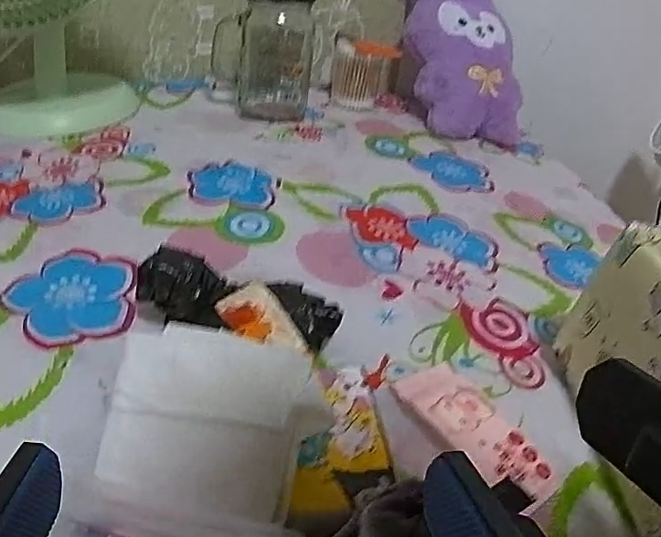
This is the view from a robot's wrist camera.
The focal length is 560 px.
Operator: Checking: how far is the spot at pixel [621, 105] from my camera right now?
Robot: I'd say 80.6 centimetres.
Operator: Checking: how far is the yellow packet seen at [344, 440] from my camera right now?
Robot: I'd say 21.9 centimetres.
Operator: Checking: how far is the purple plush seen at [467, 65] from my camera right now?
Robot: I'd say 59.1 centimetres.
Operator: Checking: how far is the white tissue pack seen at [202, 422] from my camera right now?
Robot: I'd say 18.9 centimetres.
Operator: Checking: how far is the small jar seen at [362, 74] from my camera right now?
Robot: I'd say 62.2 centimetres.
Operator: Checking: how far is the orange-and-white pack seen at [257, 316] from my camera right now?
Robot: I'd say 23.9 centimetres.
